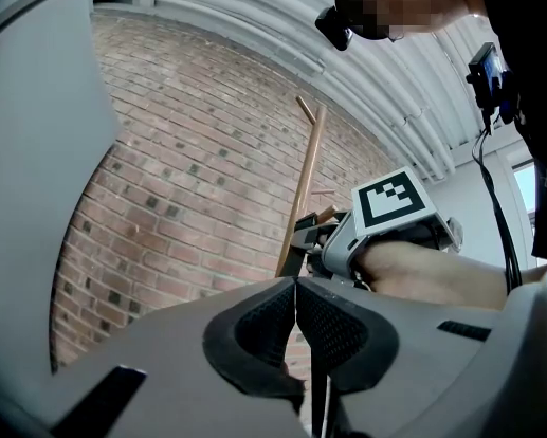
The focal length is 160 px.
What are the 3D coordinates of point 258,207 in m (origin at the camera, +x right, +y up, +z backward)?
(-0.060, 0.044, -0.638)

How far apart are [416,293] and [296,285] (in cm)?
8.8

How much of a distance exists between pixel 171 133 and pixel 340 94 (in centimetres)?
122.0

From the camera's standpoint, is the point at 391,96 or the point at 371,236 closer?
the point at 371,236

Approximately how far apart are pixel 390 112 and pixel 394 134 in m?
0.28

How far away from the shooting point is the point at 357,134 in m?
1.05

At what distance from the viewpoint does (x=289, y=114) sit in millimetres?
795

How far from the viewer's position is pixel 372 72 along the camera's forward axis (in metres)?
0.76

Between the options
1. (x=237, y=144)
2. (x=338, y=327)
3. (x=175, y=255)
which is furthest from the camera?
(x=237, y=144)

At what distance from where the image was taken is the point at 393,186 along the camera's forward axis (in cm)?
11.6

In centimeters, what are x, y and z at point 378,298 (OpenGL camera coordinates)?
(5.4, -4.4, -7.0)

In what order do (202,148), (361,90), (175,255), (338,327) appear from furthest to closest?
(361,90)
(202,148)
(175,255)
(338,327)

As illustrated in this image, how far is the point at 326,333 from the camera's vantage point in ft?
0.25

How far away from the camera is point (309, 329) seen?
0.09 m

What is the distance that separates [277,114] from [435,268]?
917 mm

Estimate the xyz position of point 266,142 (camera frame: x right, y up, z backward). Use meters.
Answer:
(-0.041, 0.360, -0.702)

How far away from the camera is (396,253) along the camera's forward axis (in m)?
0.10

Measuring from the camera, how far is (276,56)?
33.03 inches

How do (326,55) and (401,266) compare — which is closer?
(401,266)

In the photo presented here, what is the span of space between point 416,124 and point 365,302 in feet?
5.54

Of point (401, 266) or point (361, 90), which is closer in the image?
point (401, 266)

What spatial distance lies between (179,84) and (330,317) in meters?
0.98

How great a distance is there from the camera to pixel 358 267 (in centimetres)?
12.8
